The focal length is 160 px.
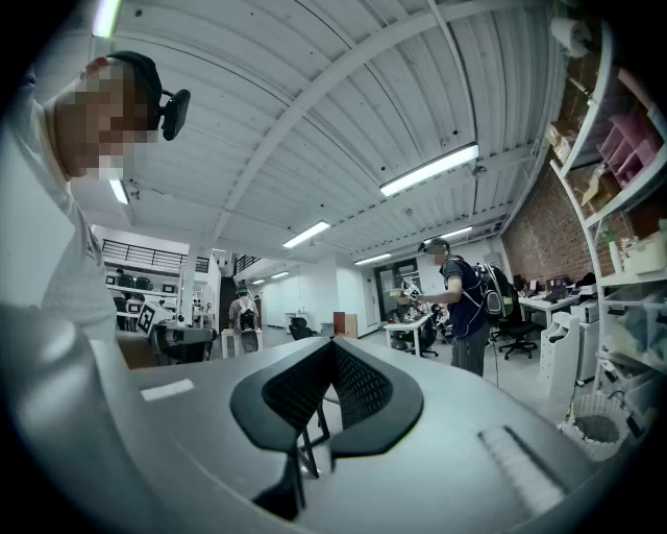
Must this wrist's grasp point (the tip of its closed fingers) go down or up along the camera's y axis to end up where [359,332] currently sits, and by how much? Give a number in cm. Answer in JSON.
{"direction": "down", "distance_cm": 229.8}

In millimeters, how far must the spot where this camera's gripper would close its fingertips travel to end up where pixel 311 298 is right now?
5426

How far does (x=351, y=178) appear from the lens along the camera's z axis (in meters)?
2.108

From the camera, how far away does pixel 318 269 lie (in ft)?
17.395

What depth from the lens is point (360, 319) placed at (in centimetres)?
501.1

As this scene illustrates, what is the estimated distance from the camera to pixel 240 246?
12.560ft

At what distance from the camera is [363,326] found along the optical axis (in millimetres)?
5021

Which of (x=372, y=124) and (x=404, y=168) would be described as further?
(x=404, y=168)

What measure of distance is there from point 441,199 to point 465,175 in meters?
0.845

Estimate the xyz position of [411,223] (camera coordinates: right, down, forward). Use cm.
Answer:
(191.7, -87.5, 355.3)

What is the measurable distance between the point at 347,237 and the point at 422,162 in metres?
2.563

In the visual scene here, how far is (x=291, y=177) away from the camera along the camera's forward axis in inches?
78.22

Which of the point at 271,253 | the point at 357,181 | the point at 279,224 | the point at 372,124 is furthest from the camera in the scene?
the point at 271,253

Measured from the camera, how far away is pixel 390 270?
5.353m

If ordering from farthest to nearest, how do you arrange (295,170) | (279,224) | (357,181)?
1. (279,224)
2. (357,181)
3. (295,170)

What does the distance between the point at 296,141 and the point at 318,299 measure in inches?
176.45

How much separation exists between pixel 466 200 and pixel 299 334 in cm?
403.3

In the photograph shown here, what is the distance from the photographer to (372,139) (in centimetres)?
148.9

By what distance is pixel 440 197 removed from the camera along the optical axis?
254.2 cm

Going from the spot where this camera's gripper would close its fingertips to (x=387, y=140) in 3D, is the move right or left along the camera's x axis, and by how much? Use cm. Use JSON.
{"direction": "right", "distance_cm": 63.4}

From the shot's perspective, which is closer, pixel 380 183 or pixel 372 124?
pixel 372 124

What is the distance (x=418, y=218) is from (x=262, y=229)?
3565 millimetres

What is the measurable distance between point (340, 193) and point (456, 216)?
3054 millimetres

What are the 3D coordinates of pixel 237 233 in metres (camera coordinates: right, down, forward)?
(-2.226, -0.625, 3.356)

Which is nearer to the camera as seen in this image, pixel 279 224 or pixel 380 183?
pixel 380 183

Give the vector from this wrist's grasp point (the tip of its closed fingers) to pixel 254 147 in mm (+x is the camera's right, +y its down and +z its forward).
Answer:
(-855, -1305, 1336)

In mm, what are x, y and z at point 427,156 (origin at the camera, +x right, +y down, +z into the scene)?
(1261, -1356, 1679)
